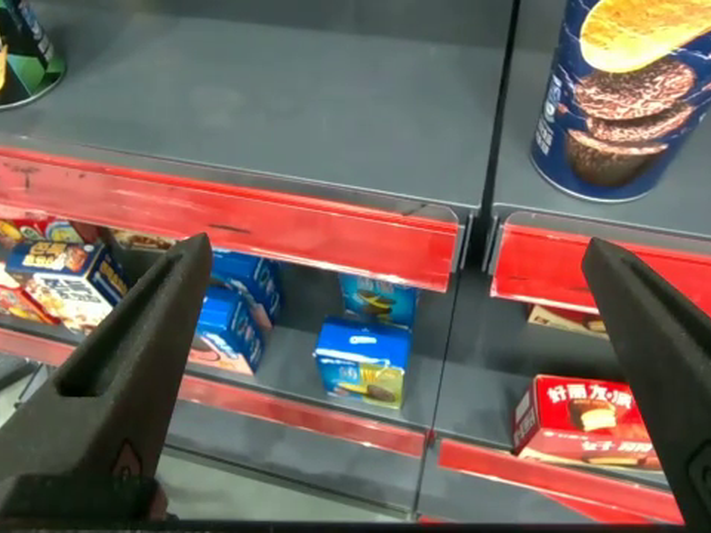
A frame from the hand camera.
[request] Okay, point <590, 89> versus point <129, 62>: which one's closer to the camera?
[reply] Point <590, 89>
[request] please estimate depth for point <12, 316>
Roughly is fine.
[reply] 71 cm
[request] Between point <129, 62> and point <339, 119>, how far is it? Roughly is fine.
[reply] 16 cm
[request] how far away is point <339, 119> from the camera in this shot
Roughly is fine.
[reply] 30 cm
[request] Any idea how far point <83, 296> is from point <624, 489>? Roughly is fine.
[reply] 66 cm
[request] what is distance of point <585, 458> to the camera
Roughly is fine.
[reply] 52 cm
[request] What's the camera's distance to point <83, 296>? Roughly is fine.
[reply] 58 cm
